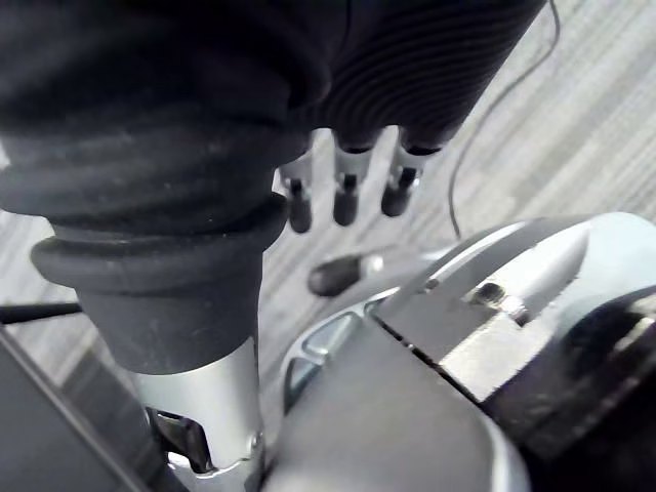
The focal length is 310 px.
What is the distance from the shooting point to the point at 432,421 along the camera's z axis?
0.072 metres

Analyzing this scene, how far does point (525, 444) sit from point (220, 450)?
9.3cm

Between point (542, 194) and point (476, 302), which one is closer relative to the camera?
point (476, 302)

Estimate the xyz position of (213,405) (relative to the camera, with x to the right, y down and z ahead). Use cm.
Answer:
(-2.3, 3.2, 6.9)

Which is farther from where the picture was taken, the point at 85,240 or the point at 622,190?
the point at 622,190

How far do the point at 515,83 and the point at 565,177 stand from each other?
0.172m

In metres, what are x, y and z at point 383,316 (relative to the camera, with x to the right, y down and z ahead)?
(0.021, 0.019, 0.104)

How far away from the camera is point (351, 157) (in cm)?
14.7

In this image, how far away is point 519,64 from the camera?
1.644ft

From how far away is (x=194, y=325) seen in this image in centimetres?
5.8

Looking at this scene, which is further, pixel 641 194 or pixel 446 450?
pixel 641 194

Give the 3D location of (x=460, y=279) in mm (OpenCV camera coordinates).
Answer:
(43, 6, 94)

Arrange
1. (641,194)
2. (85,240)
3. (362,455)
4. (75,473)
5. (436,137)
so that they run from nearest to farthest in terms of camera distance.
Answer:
(85,240) < (362,455) < (436,137) < (75,473) < (641,194)

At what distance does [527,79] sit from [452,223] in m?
0.257

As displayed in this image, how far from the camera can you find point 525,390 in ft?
0.329

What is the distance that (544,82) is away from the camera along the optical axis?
49.5cm

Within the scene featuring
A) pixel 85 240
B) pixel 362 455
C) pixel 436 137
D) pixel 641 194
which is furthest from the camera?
pixel 641 194

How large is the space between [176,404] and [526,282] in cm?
9.1

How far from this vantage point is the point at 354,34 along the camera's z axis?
0.063 m

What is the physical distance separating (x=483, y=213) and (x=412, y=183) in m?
0.409

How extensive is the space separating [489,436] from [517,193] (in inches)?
21.58

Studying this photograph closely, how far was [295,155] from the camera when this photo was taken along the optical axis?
0.239 feet

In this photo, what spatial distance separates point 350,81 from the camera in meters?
0.082
